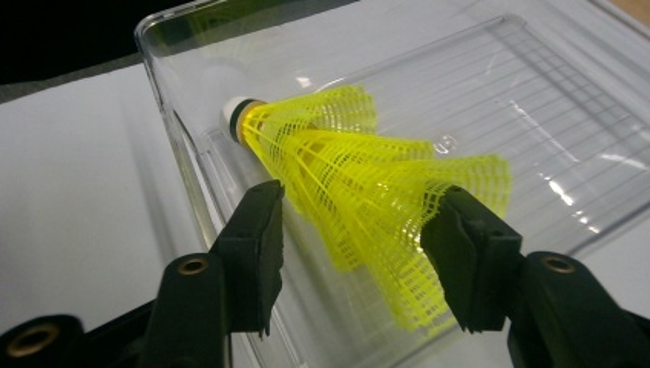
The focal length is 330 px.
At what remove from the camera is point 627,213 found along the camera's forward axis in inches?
6.97

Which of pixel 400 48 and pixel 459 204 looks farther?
pixel 400 48

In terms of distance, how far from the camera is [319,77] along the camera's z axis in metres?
0.23

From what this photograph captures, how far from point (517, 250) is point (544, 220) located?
0.423 feet

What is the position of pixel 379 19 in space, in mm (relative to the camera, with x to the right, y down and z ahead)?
(42, -127, 255)

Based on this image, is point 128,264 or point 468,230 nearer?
point 468,230

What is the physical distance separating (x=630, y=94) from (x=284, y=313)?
25.8cm

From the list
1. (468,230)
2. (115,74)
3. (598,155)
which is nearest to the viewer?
(468,230)

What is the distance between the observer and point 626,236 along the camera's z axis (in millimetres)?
171

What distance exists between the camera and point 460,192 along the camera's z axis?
0.292 feet

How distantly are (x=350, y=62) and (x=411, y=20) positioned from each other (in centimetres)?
6.6

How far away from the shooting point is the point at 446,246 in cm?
8.5

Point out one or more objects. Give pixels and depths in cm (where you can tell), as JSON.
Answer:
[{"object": "yellow shuttlecock", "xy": [368, 190], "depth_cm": 10.0}, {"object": "clear tray", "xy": [491, 85]}]

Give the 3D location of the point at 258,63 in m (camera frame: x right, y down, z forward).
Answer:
(-0.046, -0.084, 0.232)

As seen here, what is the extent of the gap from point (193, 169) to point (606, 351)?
0.618 feet

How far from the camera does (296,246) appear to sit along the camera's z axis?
0.17 metres

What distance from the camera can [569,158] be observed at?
0.633ft

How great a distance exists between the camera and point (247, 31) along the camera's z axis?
248 mm
